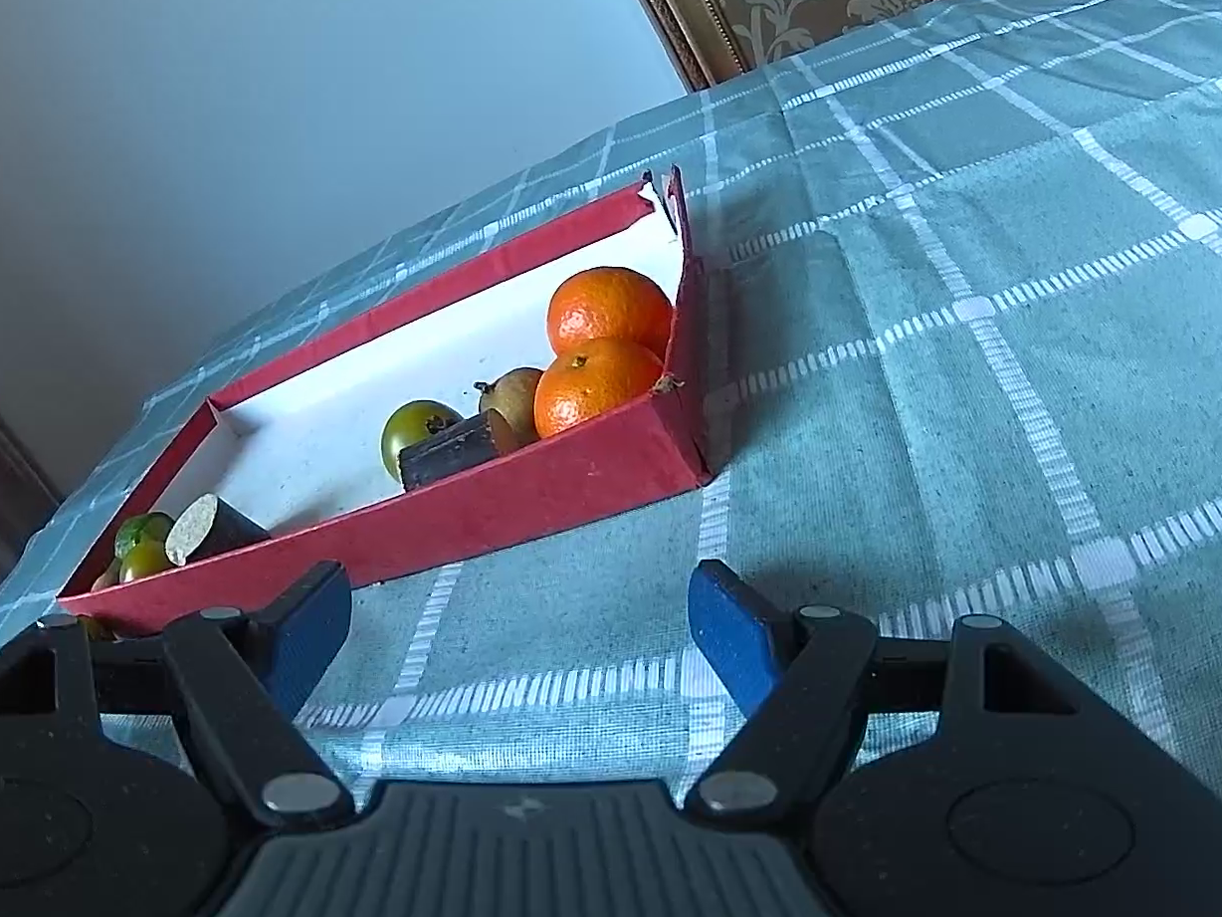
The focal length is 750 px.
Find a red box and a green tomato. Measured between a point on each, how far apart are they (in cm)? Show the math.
Red box: at (282, 448), depth ≈ 40.1 cm
Green tomato: at (415, 421), depth ≈ 26.0 cm
Gap in the image plane ≈ 9.8 cm
Depth gap = 40.1 - 26.0 = 14.1 cm
Distance = √(gap in the image plane² + depth gap²) = √(9.8² + 14.1²) = 17.2 cm
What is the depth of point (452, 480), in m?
0.21
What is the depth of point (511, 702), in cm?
17.0
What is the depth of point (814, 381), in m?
0.21
